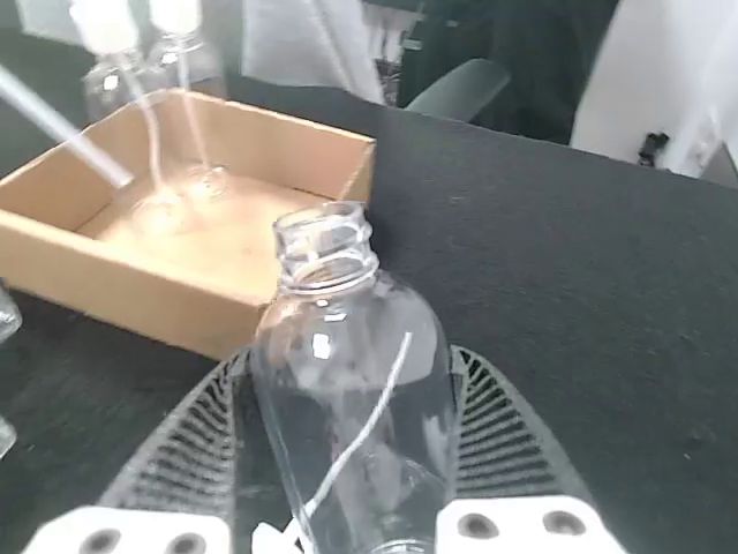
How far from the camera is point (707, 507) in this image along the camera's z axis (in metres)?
0.21

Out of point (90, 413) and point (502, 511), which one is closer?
point (502, 511)

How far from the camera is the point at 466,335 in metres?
0.27

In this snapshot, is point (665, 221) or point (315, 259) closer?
point (315, 259)

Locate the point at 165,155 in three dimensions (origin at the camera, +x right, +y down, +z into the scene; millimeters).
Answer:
(-114, -68, 304)

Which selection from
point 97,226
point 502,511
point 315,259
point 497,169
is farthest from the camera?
point 497,169

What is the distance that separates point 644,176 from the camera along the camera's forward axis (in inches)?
14.51

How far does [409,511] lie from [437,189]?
256mm

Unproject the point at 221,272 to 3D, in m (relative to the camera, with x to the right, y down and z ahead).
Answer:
(-0.077, 0.000, 0.284)

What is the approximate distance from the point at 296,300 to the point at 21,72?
0.43m

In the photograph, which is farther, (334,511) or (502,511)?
(334,511)

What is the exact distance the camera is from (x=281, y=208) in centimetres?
32.3

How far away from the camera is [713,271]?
30.7 centimetres

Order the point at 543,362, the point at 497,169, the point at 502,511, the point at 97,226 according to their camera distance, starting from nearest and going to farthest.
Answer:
the point at 502,511
the point at 543,362
the point at 97,226
the point at 497,169

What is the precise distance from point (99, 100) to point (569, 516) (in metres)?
0.27

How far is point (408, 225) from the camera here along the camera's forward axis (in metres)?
0.32

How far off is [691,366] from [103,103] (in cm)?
32.0

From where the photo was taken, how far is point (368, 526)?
0.372ft

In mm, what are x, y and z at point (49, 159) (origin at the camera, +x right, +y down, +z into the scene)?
(-169, -60, 283)

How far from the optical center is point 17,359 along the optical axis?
241mm

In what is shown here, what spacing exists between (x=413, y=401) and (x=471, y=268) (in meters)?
0.20

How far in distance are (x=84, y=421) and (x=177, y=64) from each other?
18.8 cm

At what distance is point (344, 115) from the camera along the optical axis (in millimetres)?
402
